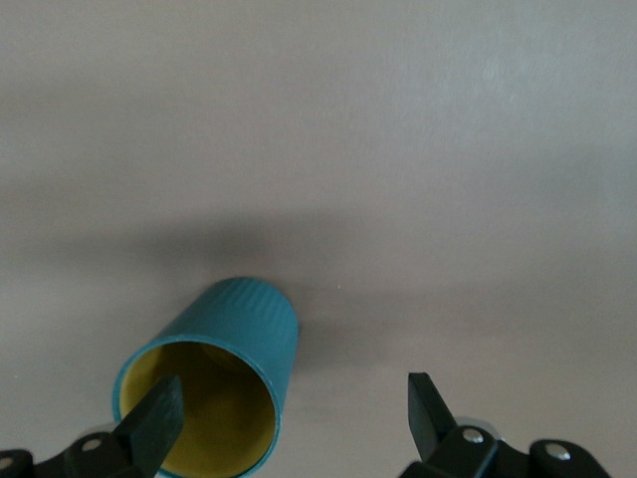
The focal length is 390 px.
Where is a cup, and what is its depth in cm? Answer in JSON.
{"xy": [229, 348], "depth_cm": 17.3}
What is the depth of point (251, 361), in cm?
17.3
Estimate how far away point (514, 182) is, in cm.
24.3
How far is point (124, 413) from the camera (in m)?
0.178
